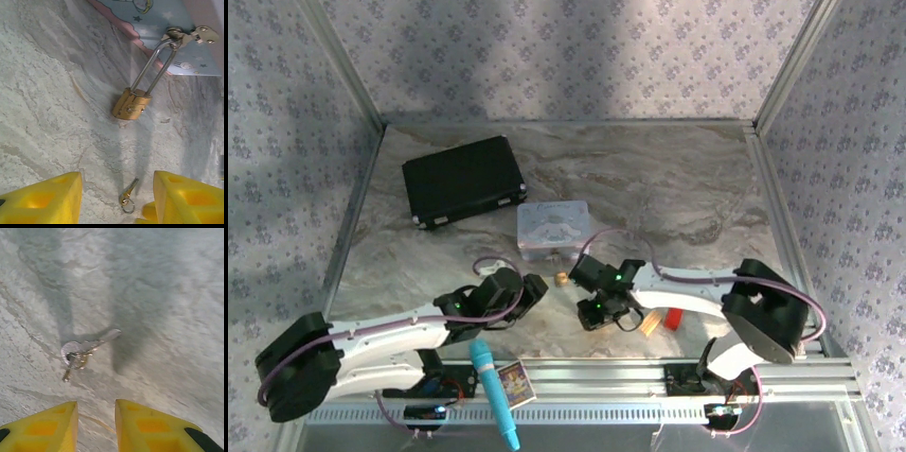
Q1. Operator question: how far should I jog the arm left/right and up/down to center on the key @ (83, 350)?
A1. 0.3 in left; 1.0 in up.

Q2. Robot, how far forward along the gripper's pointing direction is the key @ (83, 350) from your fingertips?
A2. Roughly 0.6 in.

